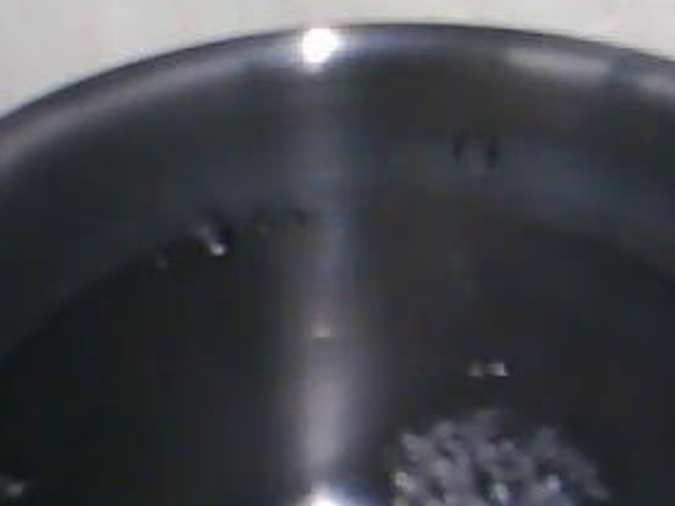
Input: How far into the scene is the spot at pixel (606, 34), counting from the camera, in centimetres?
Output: 31.0 cm
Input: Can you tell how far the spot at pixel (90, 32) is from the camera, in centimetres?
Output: 30.0 cm
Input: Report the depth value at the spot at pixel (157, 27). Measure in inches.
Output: 12.0 in
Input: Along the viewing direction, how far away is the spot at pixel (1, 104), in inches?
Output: 10.6 in
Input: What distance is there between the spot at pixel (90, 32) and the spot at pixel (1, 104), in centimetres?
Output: 4.1 cm
